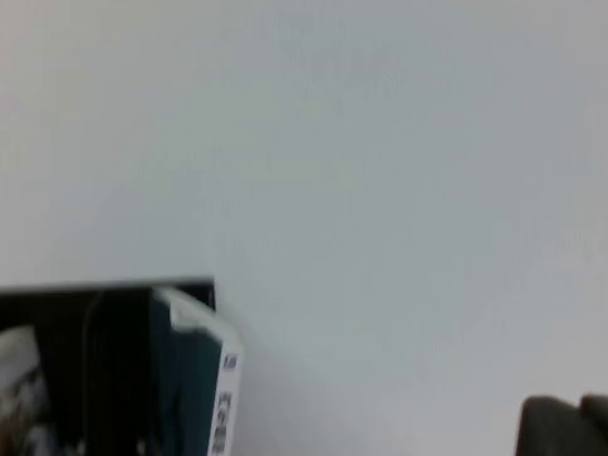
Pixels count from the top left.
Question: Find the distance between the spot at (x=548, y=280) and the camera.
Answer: 59.9 cm

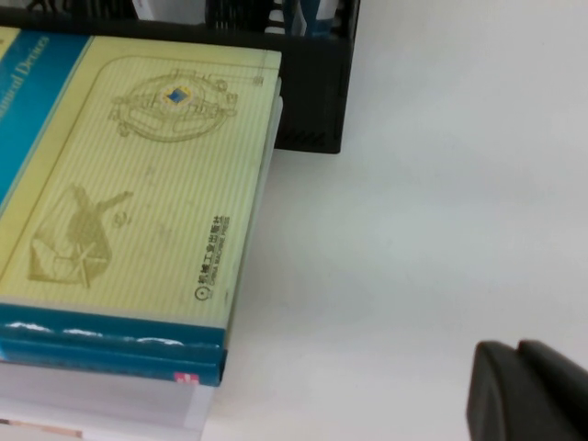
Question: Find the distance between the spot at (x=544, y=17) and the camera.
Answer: 47.0 cm

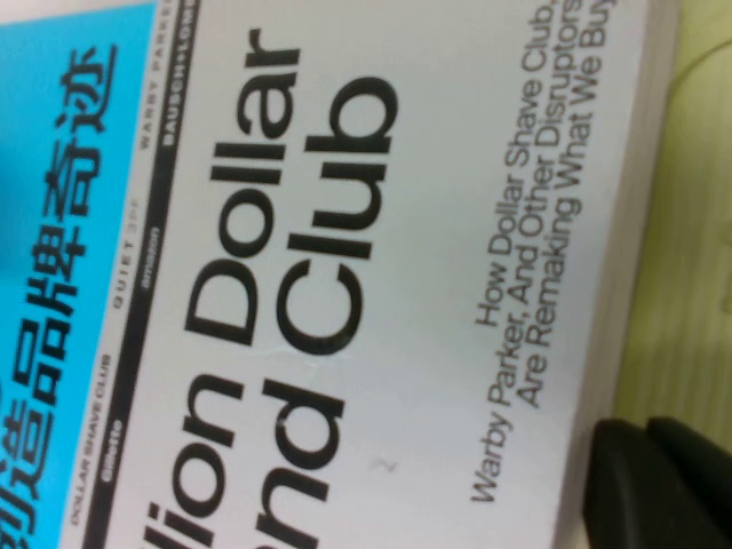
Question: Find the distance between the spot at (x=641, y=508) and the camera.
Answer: 8.7 cm

